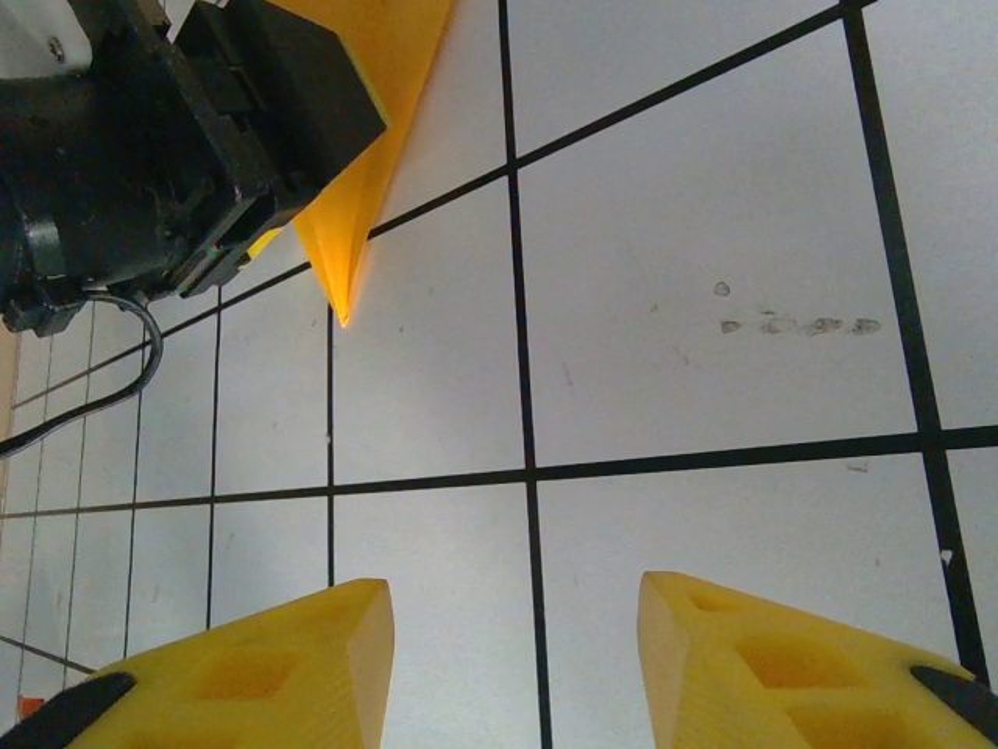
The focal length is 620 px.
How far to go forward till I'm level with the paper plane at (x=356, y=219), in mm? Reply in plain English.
The paper plane at (x=356, y=219) lies ahead of the gripper tips, along the gripper axis, by 174 millimeters.

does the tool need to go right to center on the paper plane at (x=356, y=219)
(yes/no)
No.

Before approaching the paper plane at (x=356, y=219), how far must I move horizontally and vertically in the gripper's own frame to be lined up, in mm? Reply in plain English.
Aligning the claw with the paper plane at (x=356, y=219) in gripper coordinates takes 58 millimeters to the left and 22 millimeters up.

